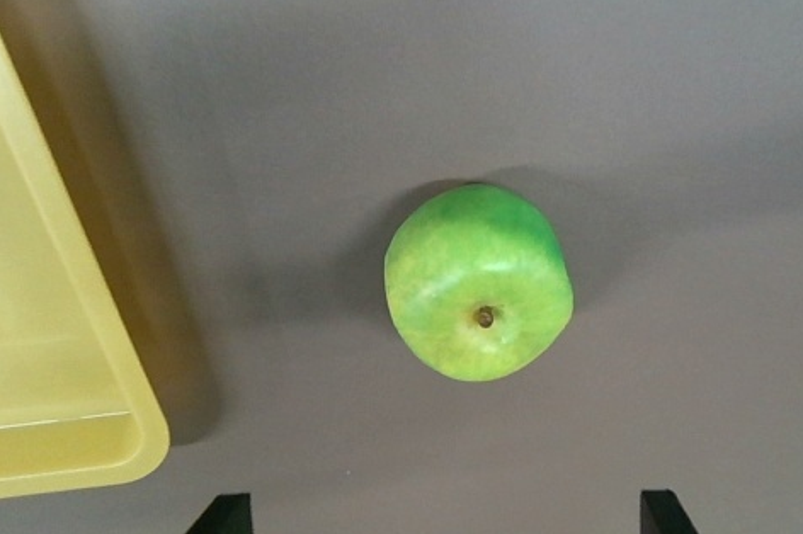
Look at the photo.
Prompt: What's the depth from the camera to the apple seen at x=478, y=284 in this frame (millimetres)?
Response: 253 millimetres

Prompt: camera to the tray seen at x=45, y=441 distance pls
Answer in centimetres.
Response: 34.8 centimetres

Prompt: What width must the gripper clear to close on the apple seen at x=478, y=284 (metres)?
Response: 0.076 metres

